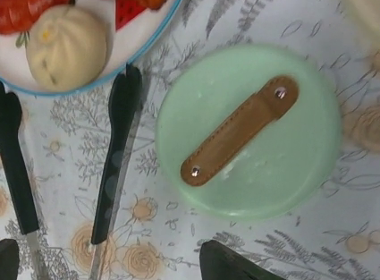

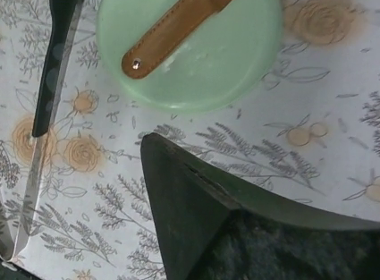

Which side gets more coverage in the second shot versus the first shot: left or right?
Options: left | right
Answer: right
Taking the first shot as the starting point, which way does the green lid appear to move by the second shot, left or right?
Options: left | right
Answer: left
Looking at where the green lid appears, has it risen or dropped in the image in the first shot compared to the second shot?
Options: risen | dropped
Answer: dropped
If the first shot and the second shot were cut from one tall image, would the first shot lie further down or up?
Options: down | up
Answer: up
